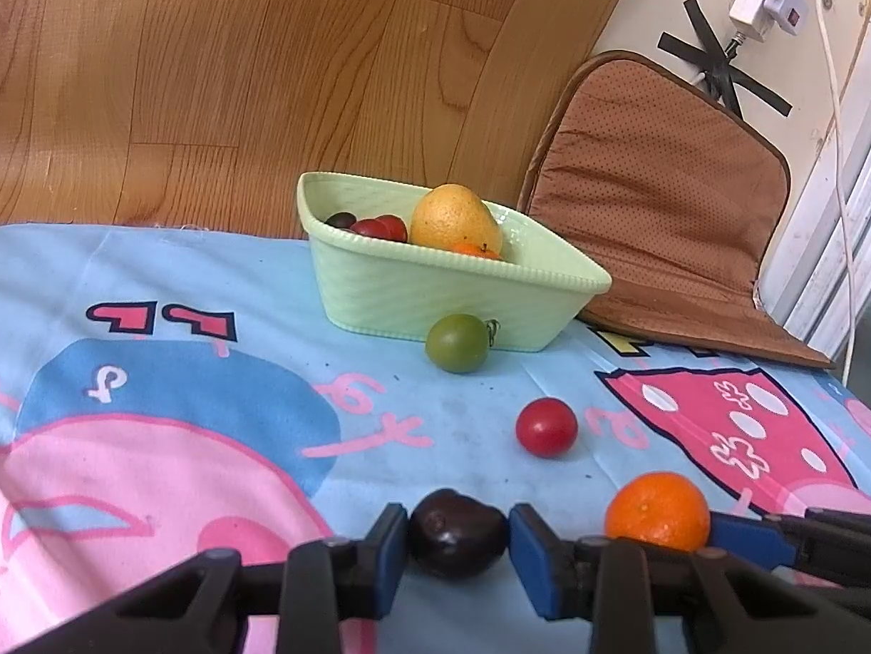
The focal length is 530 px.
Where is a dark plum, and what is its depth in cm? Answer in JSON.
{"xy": [457, 535], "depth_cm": 14.3}
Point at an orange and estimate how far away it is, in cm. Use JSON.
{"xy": [658, 511], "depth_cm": 16.8}
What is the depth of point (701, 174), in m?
0.48
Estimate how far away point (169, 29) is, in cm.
25.9
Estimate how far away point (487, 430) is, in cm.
22.4
